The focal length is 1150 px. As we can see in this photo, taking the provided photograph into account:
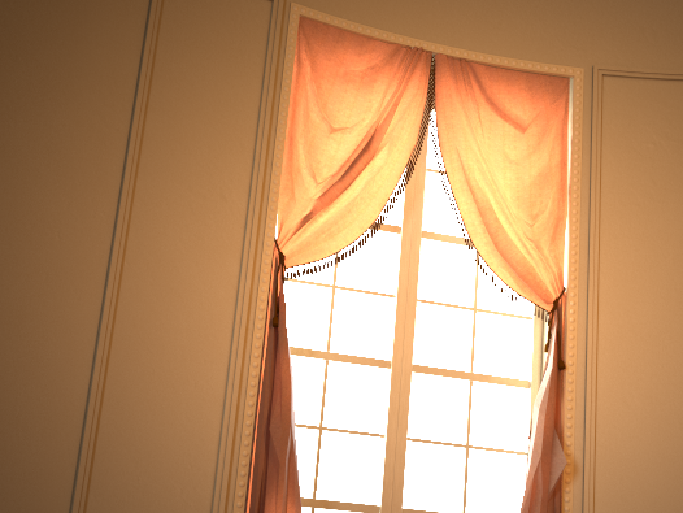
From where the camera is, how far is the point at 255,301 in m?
4.61

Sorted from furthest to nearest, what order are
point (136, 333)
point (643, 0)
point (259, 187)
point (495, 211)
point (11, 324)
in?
point (643, 0)
point (495, 211)
point (259, 187)
point (136, 333)
point (11, 324)

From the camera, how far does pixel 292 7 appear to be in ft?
16.6

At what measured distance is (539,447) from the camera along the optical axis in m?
4.66

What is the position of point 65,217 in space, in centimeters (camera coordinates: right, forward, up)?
(-99, 427, 14)

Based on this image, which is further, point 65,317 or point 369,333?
point 369,333

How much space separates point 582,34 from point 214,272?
2135 mm

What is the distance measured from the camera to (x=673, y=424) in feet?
15.6

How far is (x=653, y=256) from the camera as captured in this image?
502cm

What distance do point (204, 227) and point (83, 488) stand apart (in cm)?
112

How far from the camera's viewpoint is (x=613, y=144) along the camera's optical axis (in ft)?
17.1

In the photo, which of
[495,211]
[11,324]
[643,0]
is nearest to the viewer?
[11,324]

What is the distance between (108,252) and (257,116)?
91 centimetres

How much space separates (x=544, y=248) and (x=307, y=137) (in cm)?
115

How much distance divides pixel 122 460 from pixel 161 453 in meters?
0.15

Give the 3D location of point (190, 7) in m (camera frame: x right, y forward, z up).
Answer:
(-0.61, 4.81, 1.02)

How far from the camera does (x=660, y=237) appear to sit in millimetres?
5045

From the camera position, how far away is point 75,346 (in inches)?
165

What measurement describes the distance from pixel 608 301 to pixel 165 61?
211 cm

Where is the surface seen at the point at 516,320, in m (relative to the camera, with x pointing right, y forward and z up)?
(0.79, 5.17, -0.29)

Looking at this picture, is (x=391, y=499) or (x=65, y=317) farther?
(x=391, y=499)

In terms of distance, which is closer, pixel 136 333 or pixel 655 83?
pixel 136 333

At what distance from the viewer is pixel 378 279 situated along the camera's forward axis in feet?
16.6
